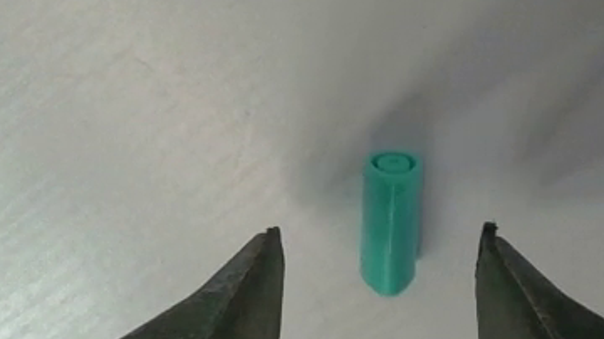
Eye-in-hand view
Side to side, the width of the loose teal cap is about 0.5 in.
